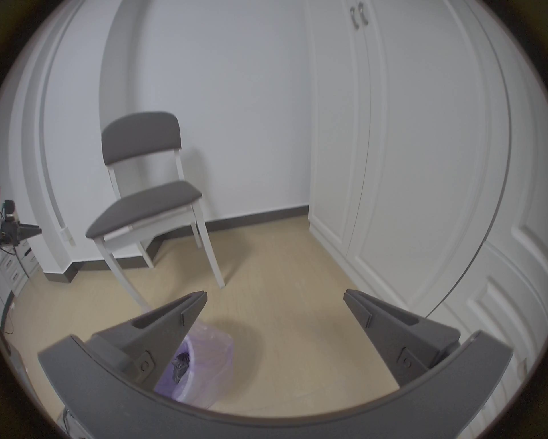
Prompt: is the surface at (386, 280) behind the surface at (305, 115) depth-wise
Response: nope

Prompt: Please tell me the depth of the surface at (240, 113) as seen from the camera. Give it in mm. Just the number.
Response: 746

Prompt: Who's closer to the camera, the surface at (364, 203) or the surface at (385, 201)?
Response: surface at (385, 201)

Prompt: Need depth of the surface at (204, 137) from the camera. Give it in mm. Just the number.
Response: 755

Prompt: depth of the surface at (186, 288)
Give it in mm. Just the number.
Response: 608

Prompt: What's the straight distance from the surface at (385, 201) over to the surface at (364, 203), in mm? Just the number.
Response: 93

Prompt: Please determine how far apart the surface at (305, 115) and the surface at (240, 113) are. Give it in mm. Just the number.
Response: 418

